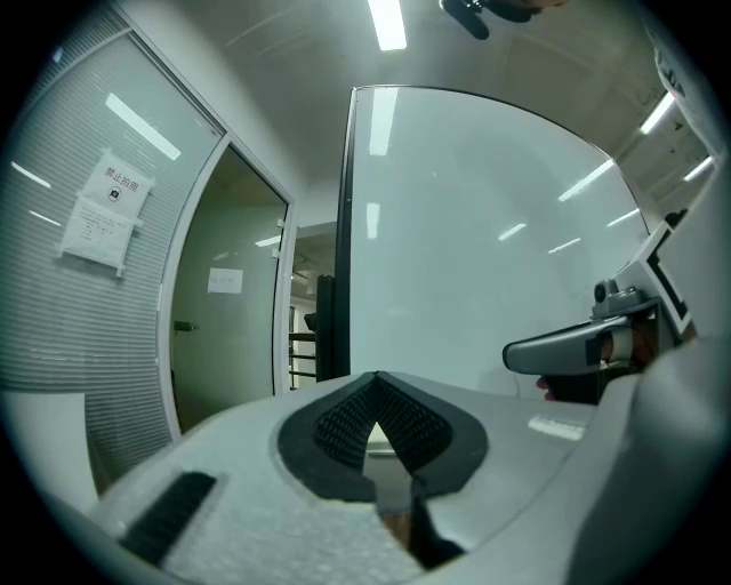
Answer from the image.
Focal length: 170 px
closer: the whiteboard located at column 457, row 251 or the surface at column 291, row 176: the whiteboard located at column 457, row 251
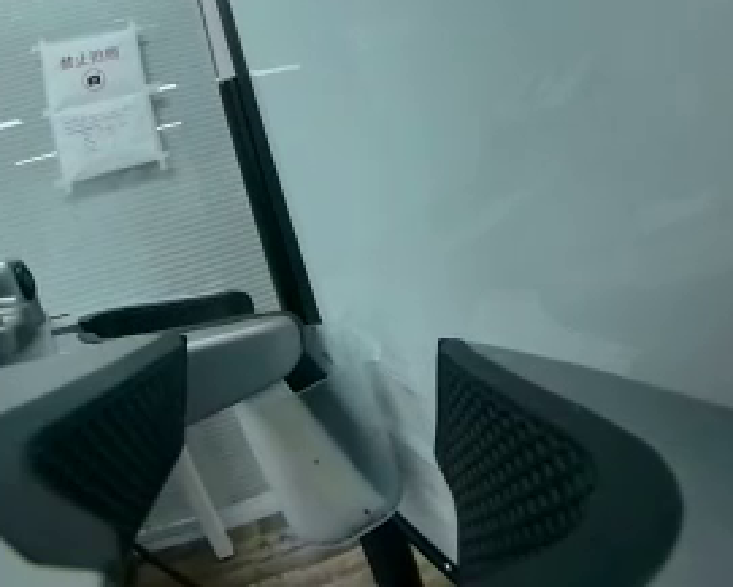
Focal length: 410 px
closer: the surface at column 496, row 331 or the white paper notice located at column 104, row 112: the surface at column 496, row 331
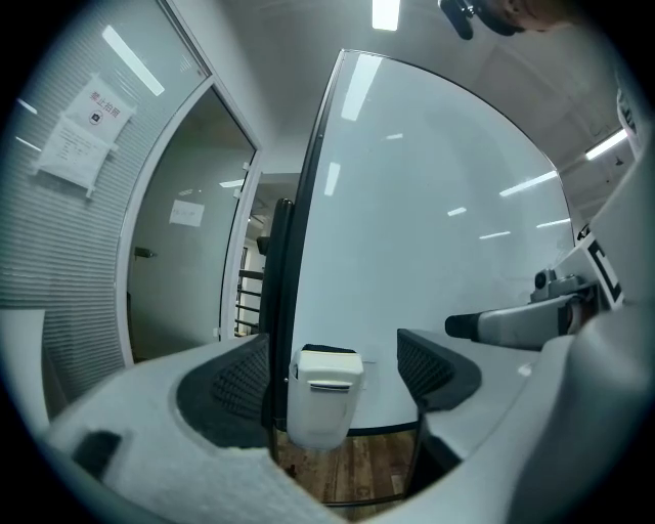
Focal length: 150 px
closer: the surface at column 200, row 207 or the surface at column 335, row 249: the surface at column 335, row 249
